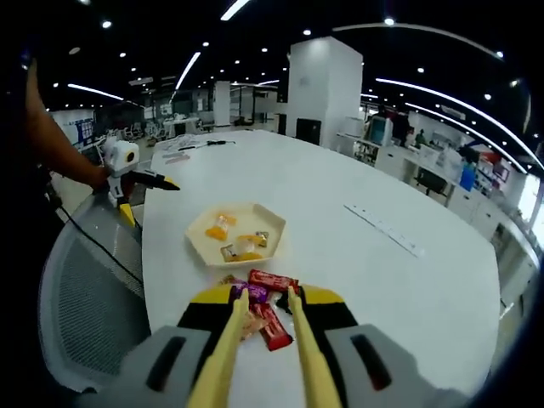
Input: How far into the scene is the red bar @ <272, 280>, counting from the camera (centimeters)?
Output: 28.2 cm.
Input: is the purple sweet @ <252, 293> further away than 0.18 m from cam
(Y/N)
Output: Y.
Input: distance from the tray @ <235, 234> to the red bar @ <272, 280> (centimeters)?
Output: 15.1 cm.
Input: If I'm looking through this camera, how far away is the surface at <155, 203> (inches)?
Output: 19.3 in.
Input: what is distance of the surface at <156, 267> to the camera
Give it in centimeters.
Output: 29.4 cm.
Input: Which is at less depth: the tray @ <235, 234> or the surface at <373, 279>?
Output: The surface at <373, 279>.
